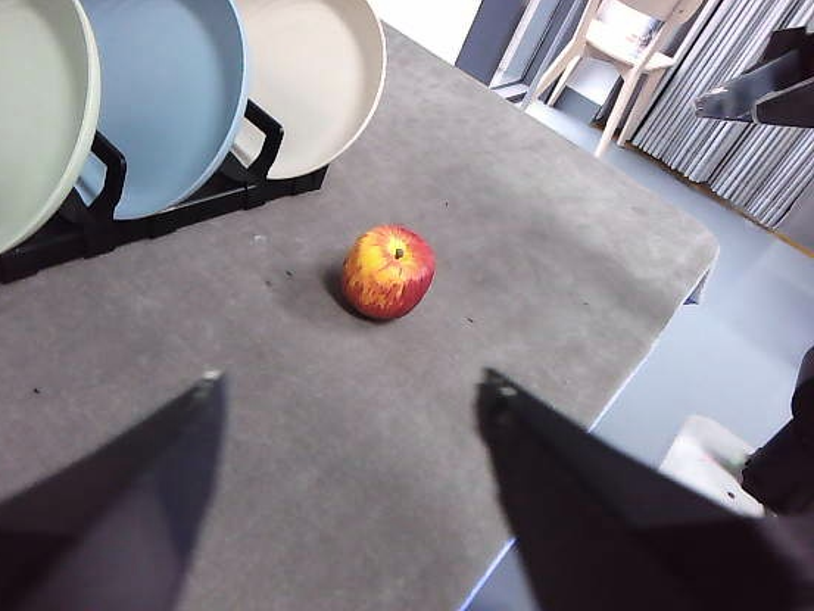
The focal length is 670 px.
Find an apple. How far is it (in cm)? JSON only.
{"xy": [390, 261], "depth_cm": 51.5}
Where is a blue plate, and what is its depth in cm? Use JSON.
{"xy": [168, 28], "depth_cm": 52.3}
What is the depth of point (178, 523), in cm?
10.6
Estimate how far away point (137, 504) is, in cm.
9.0
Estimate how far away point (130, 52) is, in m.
0.533
